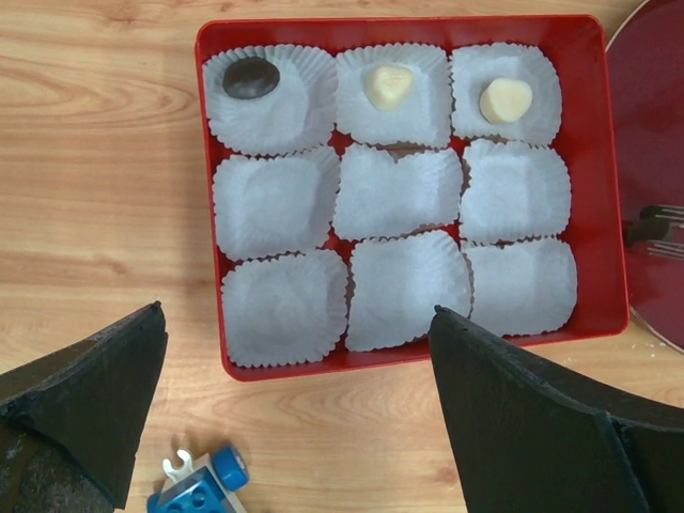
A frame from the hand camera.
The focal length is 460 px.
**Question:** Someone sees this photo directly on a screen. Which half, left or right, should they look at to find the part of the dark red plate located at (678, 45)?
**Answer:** right

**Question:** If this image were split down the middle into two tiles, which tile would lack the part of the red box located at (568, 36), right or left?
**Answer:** left

